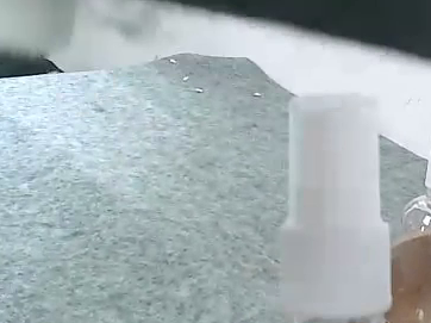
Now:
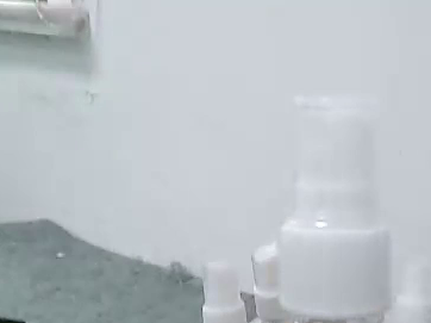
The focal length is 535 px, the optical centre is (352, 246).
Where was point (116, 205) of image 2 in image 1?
[315, 50]
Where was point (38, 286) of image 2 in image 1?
[238, 120]
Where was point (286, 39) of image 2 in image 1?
out of view
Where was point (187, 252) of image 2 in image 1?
[377, 110]
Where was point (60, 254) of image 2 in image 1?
[257, 93]
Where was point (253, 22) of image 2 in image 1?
out of view
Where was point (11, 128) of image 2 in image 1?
out of view
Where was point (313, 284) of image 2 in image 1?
moved
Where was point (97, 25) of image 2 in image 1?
out of view
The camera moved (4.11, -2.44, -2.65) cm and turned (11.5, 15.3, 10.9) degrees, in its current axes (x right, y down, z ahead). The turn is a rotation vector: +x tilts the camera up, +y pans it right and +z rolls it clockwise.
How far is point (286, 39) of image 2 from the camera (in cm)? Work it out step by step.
In image 1: out of view, so can't triangulate
Estimated depth ≈ 48.3 cm
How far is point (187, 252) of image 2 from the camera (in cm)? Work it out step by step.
In image 1: (377, 110)
Lens distortion: small
Without the rotation = (377, 110) rotated by (-11.5, -15.3, -10.9) degrees = (218, 229)
Shift in x = 218 - 187 = 31 px
Pixels from centre = 218 - 352 = -134 px
Depth = (focal length · move right - pixels from centre · move ahead) / shift = (535 · 4.11 - (-134) · (-2.65)) / 31 = (2198.85 - 355.1) / 31 = 1843.75 / 31 = 59.5 cm
